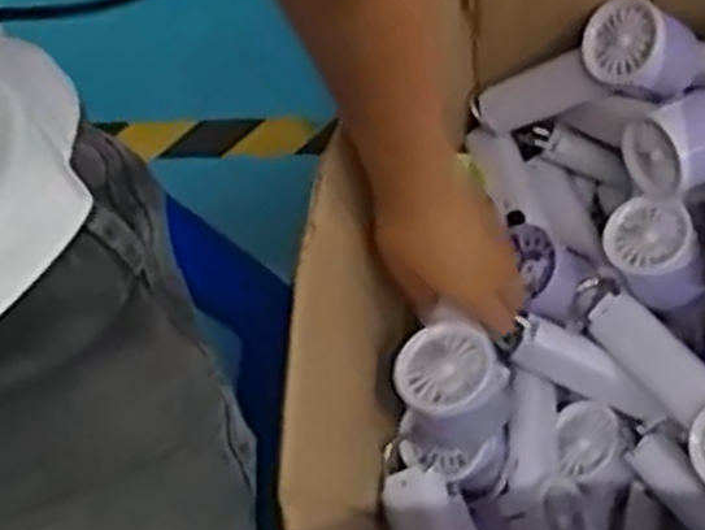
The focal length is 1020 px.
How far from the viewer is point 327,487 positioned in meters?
0.565

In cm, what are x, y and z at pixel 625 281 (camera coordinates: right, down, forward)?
(19.9, 1.2, 72.6)

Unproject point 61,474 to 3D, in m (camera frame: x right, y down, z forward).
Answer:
(-0.107, 0.078, 0.411)

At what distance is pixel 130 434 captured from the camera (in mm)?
425

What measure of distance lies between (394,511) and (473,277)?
15.2 cm

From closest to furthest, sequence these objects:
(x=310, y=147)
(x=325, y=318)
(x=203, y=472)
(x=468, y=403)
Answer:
(x=203, y=472) < (x=325, y=318) < (x=468, y=403) < (x=310, y=147)

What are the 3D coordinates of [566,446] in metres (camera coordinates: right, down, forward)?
(0.157, 0.132, 0.738)

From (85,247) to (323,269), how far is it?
0.675 feet

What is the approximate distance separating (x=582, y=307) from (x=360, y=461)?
219 millimetres

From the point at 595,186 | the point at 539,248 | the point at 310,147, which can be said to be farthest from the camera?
the point at 310,147

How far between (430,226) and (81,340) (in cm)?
24.1

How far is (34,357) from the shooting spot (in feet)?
1.285

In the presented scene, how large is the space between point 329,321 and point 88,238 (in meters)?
0.211

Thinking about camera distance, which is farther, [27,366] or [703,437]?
[703,437]

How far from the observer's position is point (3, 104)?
1.187ft

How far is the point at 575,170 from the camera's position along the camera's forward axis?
2.635 feet

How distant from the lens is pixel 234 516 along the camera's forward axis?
453mm

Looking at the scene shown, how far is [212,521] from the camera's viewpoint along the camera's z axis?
44.2 cm

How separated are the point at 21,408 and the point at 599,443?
0.455 m

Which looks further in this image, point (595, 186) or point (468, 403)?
point (595, 186)

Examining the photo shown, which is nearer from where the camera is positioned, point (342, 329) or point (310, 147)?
point (342, 329)

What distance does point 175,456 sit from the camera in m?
0.439

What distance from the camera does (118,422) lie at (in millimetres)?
420
